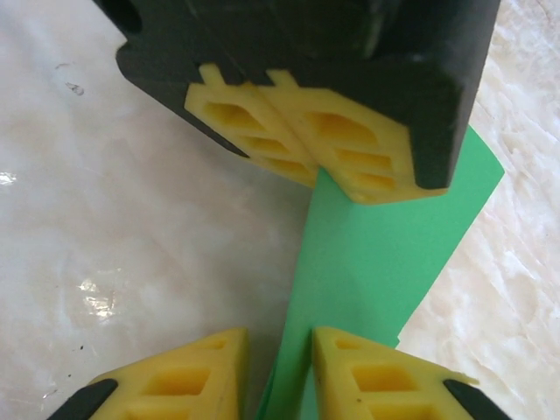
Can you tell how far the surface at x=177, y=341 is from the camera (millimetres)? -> I'd estimate 101mm.
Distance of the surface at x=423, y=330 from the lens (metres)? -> 0.14m, roughly.
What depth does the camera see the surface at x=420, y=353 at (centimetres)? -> 14cm or so.
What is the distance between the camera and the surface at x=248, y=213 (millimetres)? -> Depth: 125mm.
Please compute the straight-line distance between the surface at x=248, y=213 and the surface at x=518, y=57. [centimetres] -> It comes to 28cm.
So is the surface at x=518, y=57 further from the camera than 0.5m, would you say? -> no
